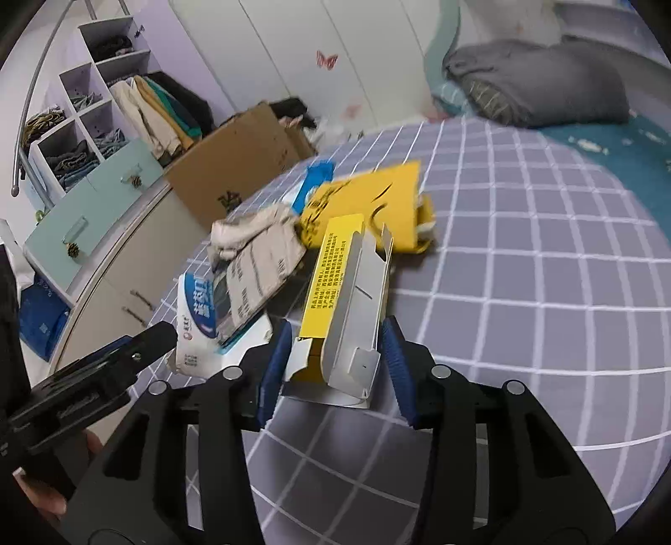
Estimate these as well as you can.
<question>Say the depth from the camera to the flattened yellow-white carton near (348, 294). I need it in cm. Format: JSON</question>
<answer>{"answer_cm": 11.4}</answer>
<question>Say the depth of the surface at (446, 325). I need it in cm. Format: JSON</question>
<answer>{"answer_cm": 13.3}</answer>
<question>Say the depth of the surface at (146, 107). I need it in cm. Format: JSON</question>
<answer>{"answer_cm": 80.2}</answer>
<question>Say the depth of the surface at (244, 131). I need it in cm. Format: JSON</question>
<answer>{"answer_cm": 76.8}</answer>
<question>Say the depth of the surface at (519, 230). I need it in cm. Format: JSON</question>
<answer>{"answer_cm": 14.9}</answer>
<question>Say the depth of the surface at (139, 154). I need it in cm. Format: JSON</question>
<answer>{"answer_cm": 83.8}</answer>
